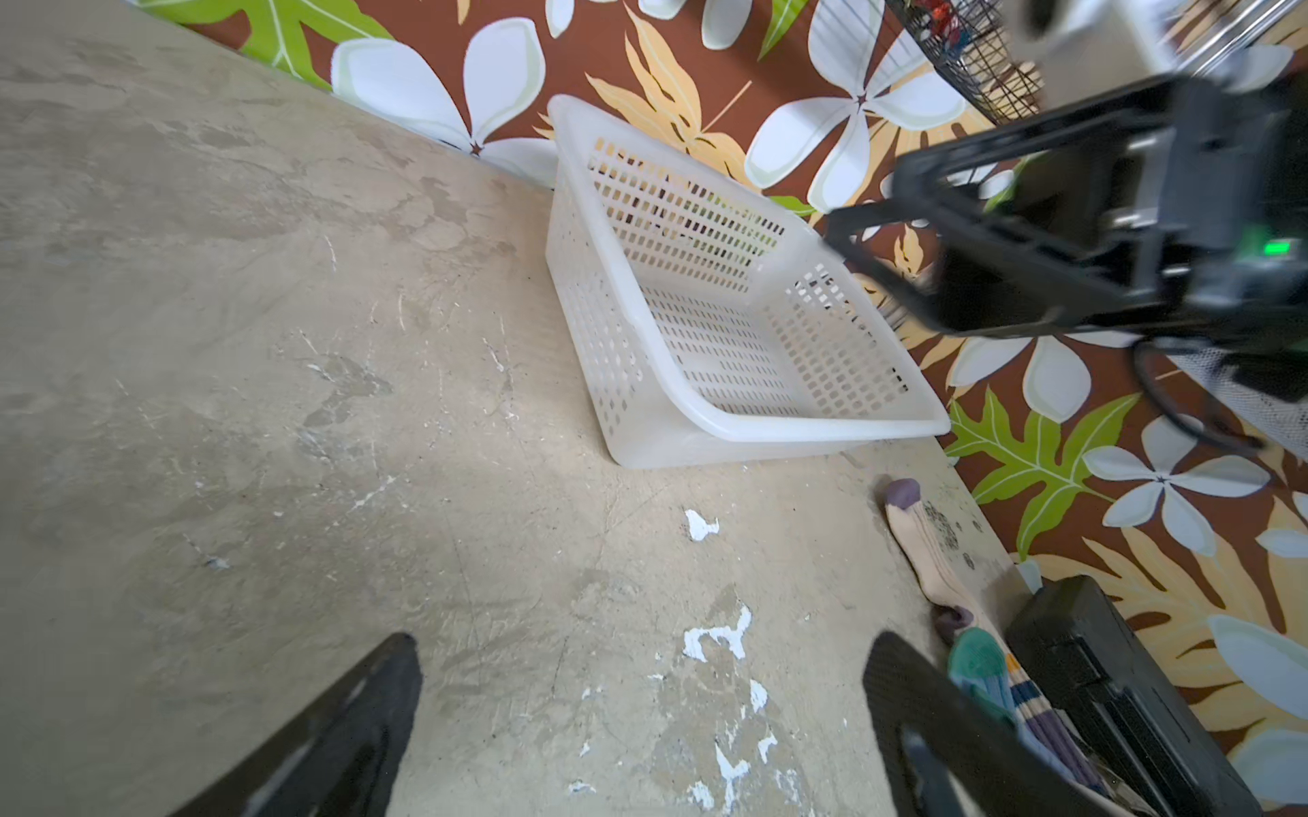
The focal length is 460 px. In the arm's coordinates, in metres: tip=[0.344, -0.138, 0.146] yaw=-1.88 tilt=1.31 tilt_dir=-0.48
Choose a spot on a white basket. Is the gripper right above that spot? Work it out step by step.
White basket: pixel (742, 355)
Where the gripper would land: (458, 767)
Gap right in the picture: about 0.188 m
Gap up in the picture: about 0.333 m
Picture right, in the arm's axes = (cos(yaw), sin(yaw)) = (cos(-1.88), sin(-1.88)) = (-0.304, -0.953)
Picture up, in the arm's axes = (-sin(yaw), cos(yaw)) = (0.953, -0.304)
Move = gap right * picture right + gap up * picture up = 0.188 * (-0.304, -0.953) + 0.333 * (0.953, -0.304) = (0.260, -0.280) m
Target = tip + move = (0.344, -0.138) + (0.260, -0.280) = (0.604, -0.418) m
Length of the move = sqrt(0.260^2 + (-0.280)^2) = 0.382 m
Lined up (within 0.02 m)? 0.382 >= 0.02, so no
